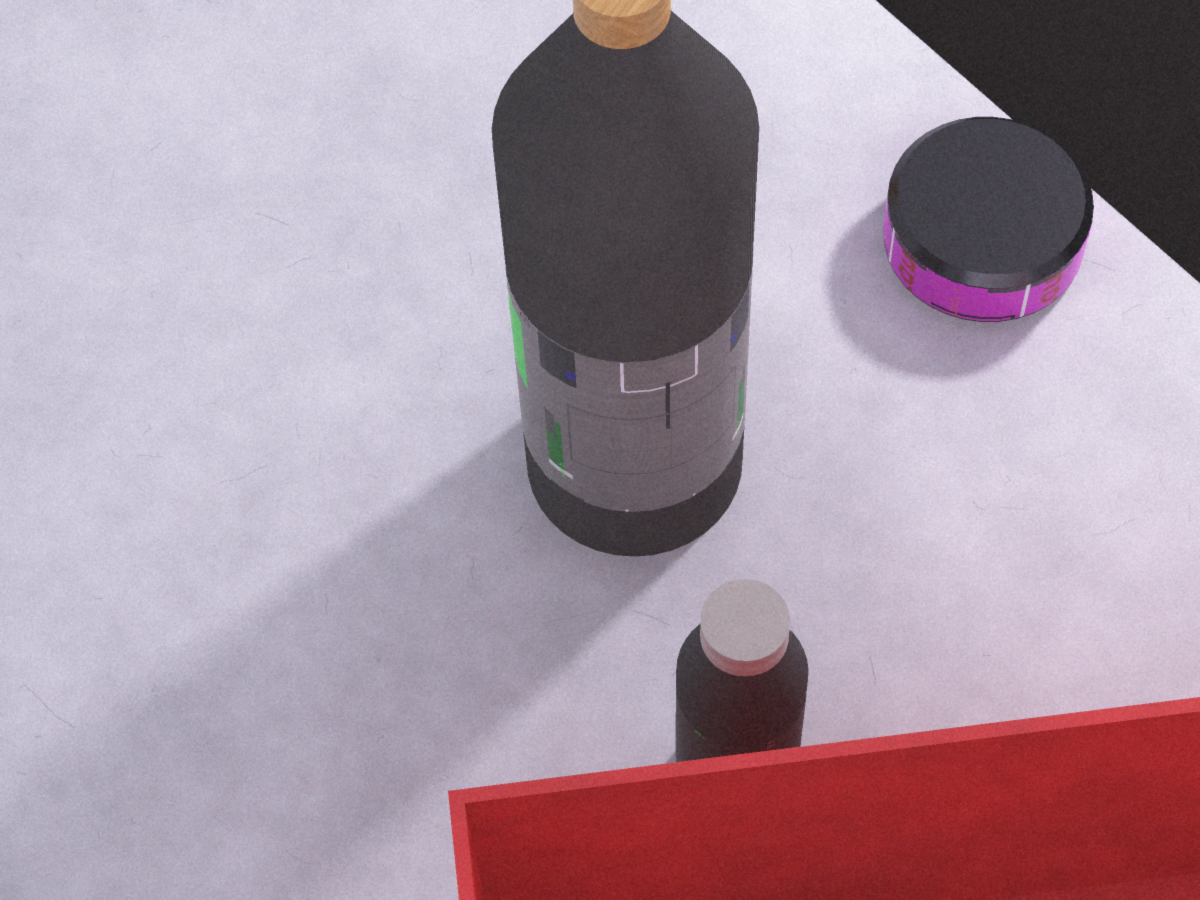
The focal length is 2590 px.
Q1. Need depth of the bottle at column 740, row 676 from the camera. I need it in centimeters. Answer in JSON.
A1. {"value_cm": 87.6}

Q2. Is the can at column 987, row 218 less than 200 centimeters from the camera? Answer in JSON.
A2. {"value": true}

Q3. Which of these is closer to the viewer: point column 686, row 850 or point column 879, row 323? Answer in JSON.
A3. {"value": "point column 686, row 850"}

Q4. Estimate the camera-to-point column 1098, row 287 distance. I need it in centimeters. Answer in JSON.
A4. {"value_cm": 108.9}

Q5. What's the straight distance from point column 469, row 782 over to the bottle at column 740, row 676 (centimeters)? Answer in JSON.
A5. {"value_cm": 16.0}

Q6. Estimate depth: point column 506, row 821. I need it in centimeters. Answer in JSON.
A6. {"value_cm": 82.7}

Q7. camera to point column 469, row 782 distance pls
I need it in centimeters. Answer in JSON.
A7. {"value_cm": 99.2}

